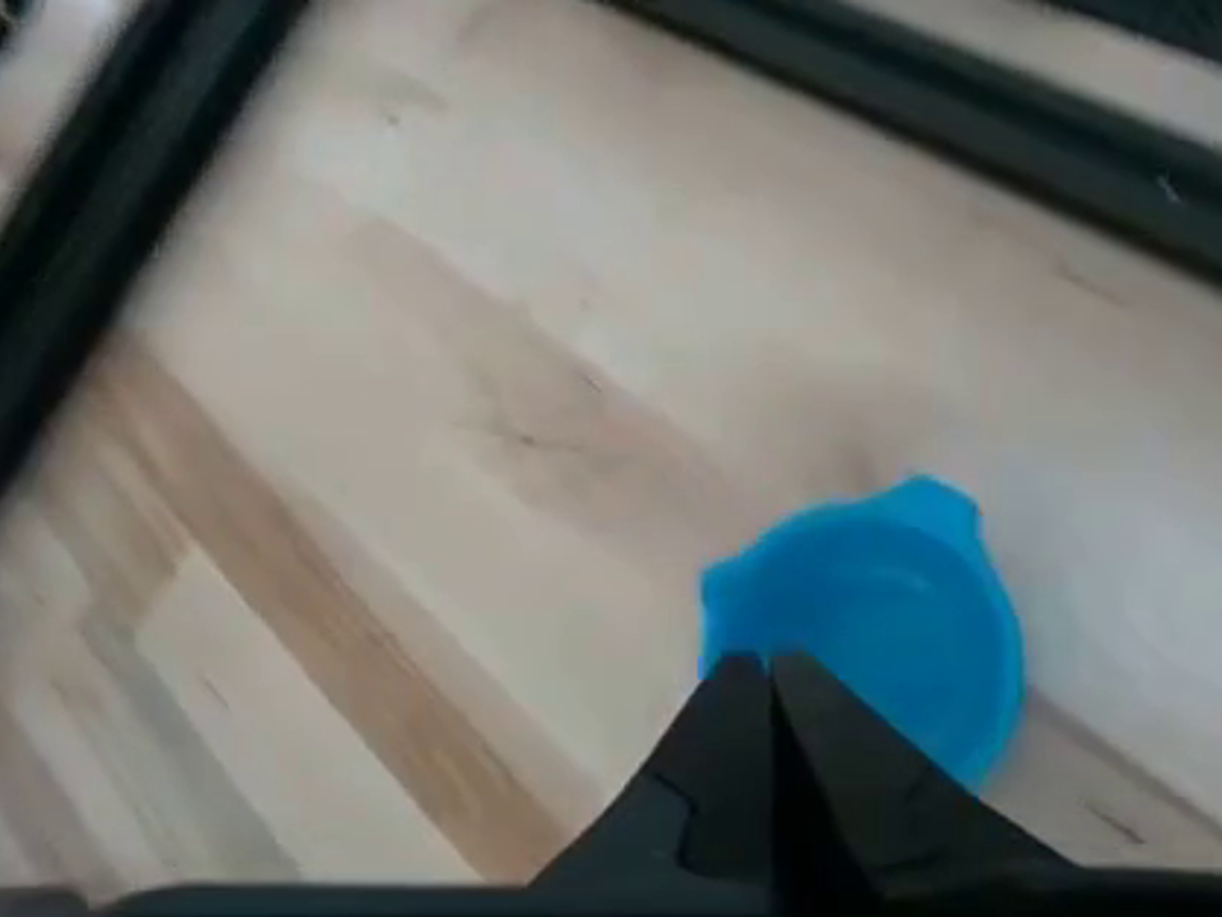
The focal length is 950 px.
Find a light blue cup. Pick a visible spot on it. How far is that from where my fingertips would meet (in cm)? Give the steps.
Where the fingertips would meet: at (755, 687), depth ≈ 10.9 cm
Light blue cup: at (863, 587), depth ≈ 21.7 cm
Ahead = object depth - fingertip depth = 21.7 - 10.9 = 10.8 cm
Right of the fingertips ≈ 3.5 cm
Down from the fingertips ≈ -0.4 cm
Distance = √(ahead² + right² + down²) = √(10.8² + 3.5² + (-0.4)²) = 11.4 cm
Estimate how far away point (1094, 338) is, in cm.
22.4
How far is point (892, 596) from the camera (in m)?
0.214
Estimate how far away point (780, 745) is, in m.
0.084
